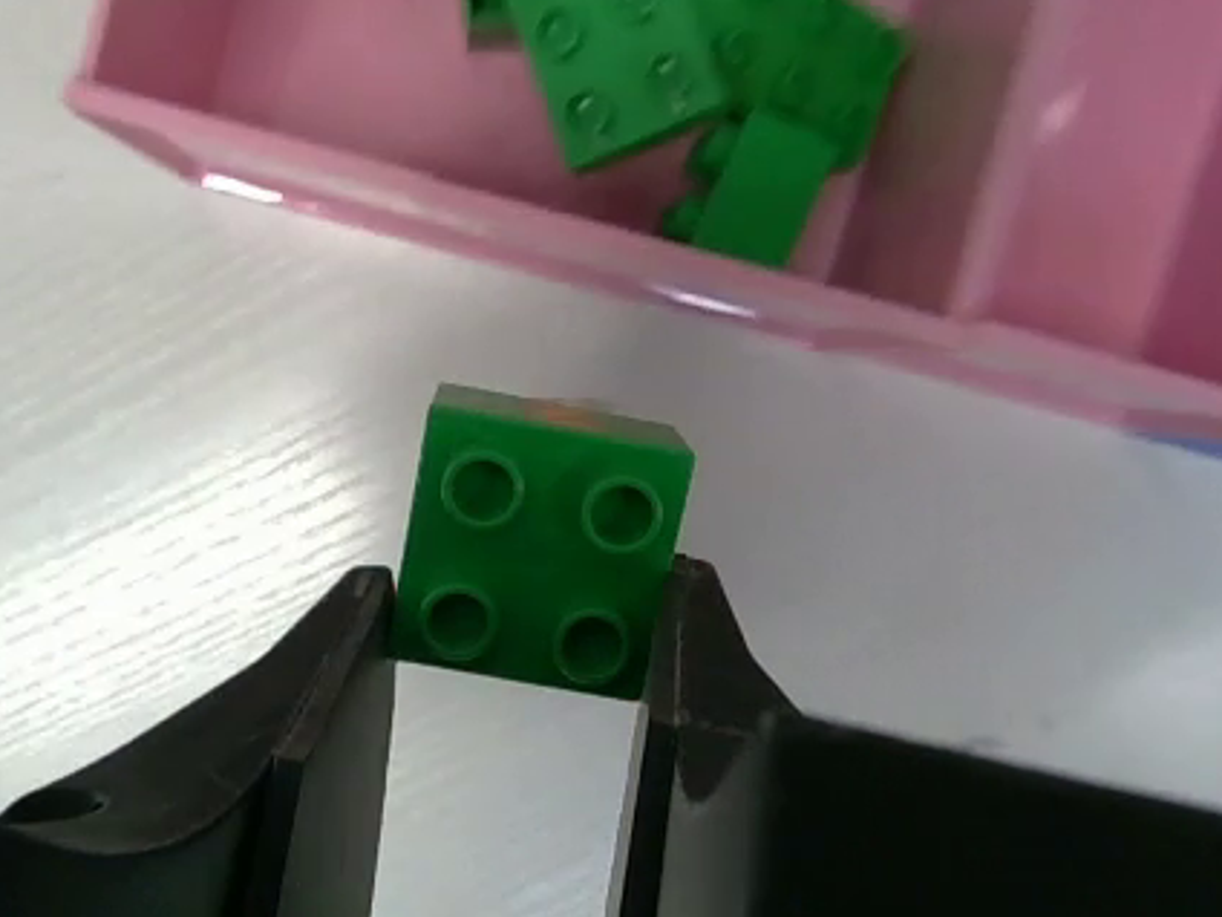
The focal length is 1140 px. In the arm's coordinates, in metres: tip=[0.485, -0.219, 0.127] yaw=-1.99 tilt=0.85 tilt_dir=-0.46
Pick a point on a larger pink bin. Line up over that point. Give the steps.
Larger pink bin: pixel (1131, 209)
Spot straight below the gripper: (455, 604)
Error right in the picture: about 0.151 m
Error up in the picture: about 0.075 m
Picture right, in the arm's axes = (cos(yaw), sin(yaw)) = (cos(-1.99), sin(-1.99)) = (-0.407, -0.913)
Picture up, in the arm's axes = (-sin(yaw), cos(yaw)) = (0.913, -0.407)
Move = error right * picture right + error up * picture up = 0.151 * (-0.407, -0.913) + 0.075 * (0.913, -0.407) = (0.007, -0.168) m
Goal = tip + move = (0.485, -0.219) + (0.007, -0.168) = (0.492, -0.387) m
Distance to move = sqrt(0.007^2 + (-0.168)^2) = 0.168 m
Lined up before the move (within 0.02 m)? 0.168 >= 0.02, so no
